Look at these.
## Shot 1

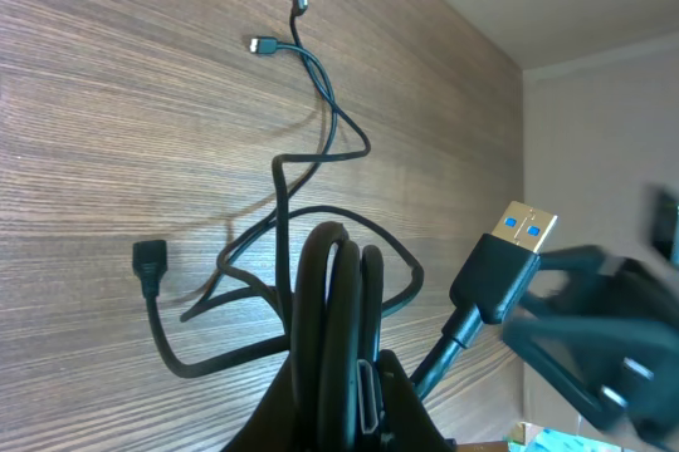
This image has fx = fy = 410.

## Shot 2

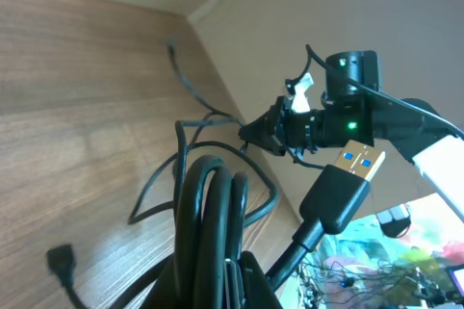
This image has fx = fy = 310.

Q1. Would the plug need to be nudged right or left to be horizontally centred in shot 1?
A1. right

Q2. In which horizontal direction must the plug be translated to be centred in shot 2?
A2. right

